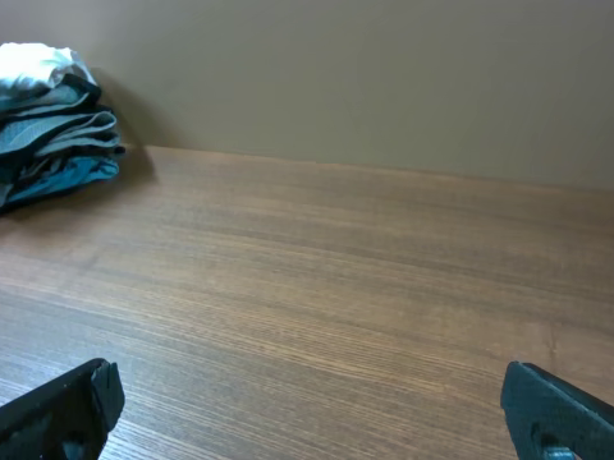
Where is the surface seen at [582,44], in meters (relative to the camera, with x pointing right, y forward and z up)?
(0.311, 0.459, 0.210)

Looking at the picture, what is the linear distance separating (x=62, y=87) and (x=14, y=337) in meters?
0.336

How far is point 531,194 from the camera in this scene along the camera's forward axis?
0.525 meters

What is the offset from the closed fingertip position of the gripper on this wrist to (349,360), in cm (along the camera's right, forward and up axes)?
(3.2, 21.9, -6.5)

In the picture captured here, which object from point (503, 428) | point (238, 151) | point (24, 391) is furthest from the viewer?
point (238, 151)

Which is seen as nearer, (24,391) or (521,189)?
(24,391)

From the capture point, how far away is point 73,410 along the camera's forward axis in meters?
0.078

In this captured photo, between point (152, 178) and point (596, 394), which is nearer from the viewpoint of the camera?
point (596, 394)

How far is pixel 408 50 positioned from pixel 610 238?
319 mm

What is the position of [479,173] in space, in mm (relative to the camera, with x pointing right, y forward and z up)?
(241, 576, 80)

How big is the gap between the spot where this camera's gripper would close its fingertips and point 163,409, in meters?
0.233

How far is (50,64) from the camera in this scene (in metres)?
0.522

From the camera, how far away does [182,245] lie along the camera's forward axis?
0.459 metres

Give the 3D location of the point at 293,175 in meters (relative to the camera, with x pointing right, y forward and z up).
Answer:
(-0.019, 0.603, 0.079)

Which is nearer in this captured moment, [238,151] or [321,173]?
[321,173]

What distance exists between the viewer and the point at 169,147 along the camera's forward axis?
28.29 inches

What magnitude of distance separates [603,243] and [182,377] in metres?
0.432

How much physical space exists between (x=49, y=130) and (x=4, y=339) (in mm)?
276

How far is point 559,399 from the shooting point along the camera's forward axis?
0.075 meters

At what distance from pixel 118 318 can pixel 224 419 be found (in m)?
0.148

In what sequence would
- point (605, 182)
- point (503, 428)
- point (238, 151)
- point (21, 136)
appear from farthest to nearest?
point (238, 151) > point (605, 182) > point (21, 136) > point (503, 428)

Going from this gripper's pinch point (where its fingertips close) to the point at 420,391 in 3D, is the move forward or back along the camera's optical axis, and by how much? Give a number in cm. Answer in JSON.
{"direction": "forward", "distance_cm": 19.4}

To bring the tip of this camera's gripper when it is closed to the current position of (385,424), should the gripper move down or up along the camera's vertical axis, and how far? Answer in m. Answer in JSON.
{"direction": "down", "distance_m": 0.092}

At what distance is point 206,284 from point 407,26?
390 millimetres

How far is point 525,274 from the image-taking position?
1.292ft

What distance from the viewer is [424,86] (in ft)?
1.764

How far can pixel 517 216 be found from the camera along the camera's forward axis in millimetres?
484
